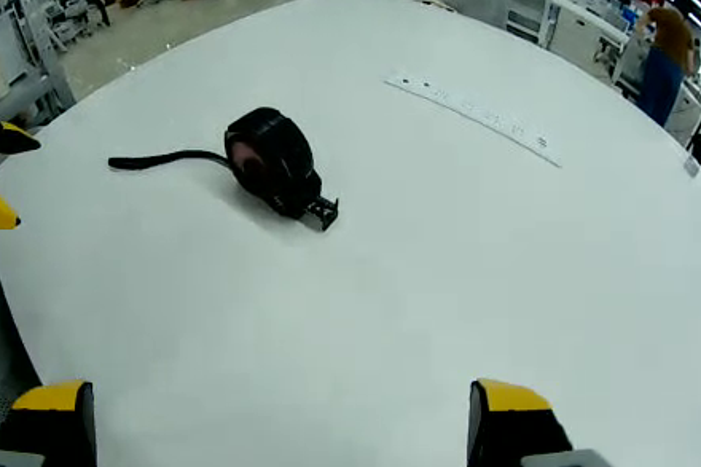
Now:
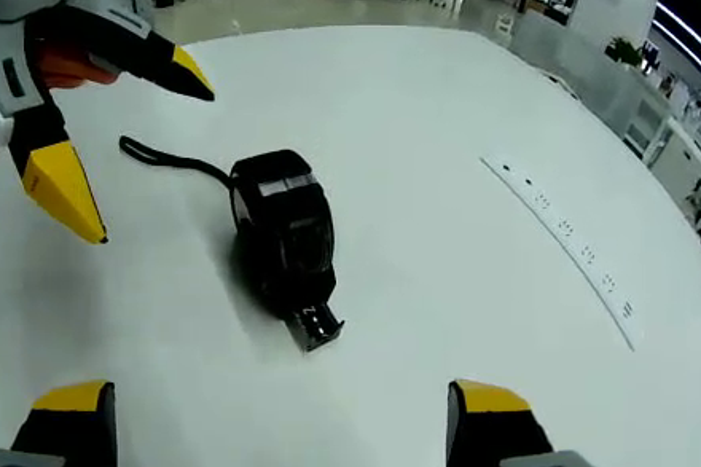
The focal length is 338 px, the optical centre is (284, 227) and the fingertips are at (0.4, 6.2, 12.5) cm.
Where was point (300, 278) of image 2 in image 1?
[300, 183]
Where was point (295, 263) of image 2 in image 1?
[295, 172]
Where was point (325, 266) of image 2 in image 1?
[309, 172]
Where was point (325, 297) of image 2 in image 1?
[318, 192]
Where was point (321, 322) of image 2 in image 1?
[323, 207]
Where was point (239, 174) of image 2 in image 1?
[235, 131]
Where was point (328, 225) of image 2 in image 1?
[304, 143]
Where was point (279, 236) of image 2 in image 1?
[280, 156]
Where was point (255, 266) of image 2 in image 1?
[264, 191]
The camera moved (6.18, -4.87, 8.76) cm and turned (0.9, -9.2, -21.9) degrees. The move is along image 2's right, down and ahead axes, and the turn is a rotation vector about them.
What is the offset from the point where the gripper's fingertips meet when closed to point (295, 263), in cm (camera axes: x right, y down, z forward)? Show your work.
In image 1: (295, 172)
Lens distortion: small
With the camera's turn undone = (295, 172) rotated by (-0.9, 9.2, 21.9) degrees = (368, 195)
Parallax in x = 368 - 295 = 73 px
Pixels from centre = 368 - 284 = 84 px
Depth = (focal length * move right - pixels from centre * move ahead) / parallax = (338 * 6.18 - 84 * 8.76) / 73 = (2088.84 - 735.84) / 73 = 1353 / 73 = 18.5 cm
Right of the camera = (x - centre x) * depth / focal length = (295 - 284) * 18.5 / 338 = 0.6 cm
Down from the camera = (y - centre y) * depth / focal length = (263 - 227) * 18.5 / 338 = 2.0 cm
From the fingertips = (right, down, depth) - fingertips = (0.6, 2.0, 18.5) - (0.4, 6.2, 12.5) = (0.2, -4.2, 6.0) cm
Between the fingers? no
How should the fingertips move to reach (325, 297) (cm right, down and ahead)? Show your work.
In image 1: (318, 192)
Lens distortion: small
With the camera's turn undone = (318, 192) rotated by (-0.9, 9.2, 21.9) degrees = (383, 222)
Parallax in y = 222 - 297 = -75 px
Pixels from centre = 222 - 227 = -5 px
Depth = (focal length * move down - pixels from centre * move ahead) / parallax = (338 * (-4.87) - (-5) * 8.76) / (-75) = (-1646.06 - (-43.8)) / (-75) = -1602.26 / (-75) = 21.4 cm
Right of the camera = (x - centre x) * depth / focal length = (325 - 284) * 21.4 / 338 = 2.6 cm
Down from the camera = (y - centre y) * depth / focal length = (297 - 227) * 21.4 / 338 = 4.4 cm
From the fingertips = (right, down, depth) - fingertips = (2.6, 4.4, 21.4) - (0.4, 6.2, 12.5) = (2.2, -1.8, 8.9) cm
Between the fingers? no
